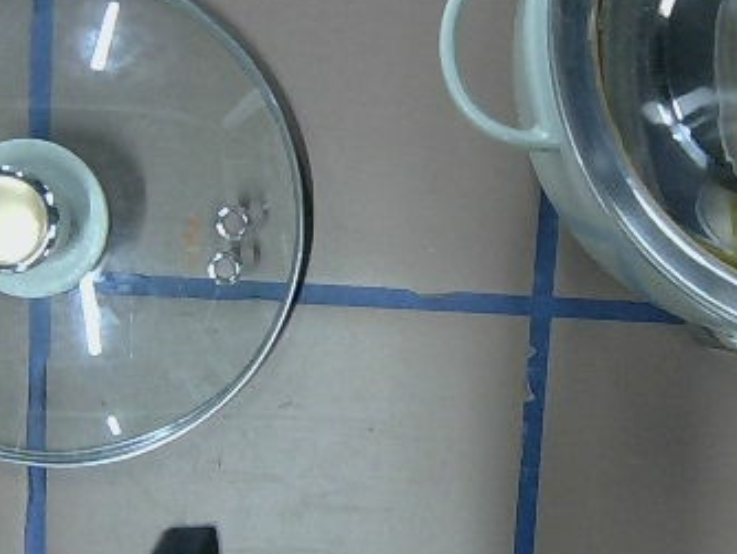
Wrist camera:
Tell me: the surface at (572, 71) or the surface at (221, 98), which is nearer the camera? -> That's the surface at (572, 71).
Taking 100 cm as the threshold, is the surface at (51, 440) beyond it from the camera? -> Nope
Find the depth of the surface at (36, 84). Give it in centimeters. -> Around 48.9 cm.
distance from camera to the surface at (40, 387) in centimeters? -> It's about 49.5 cm away.
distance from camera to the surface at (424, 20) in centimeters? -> Approximately 47.4 cm.
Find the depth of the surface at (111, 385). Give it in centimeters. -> The depth is 49.3 cm.
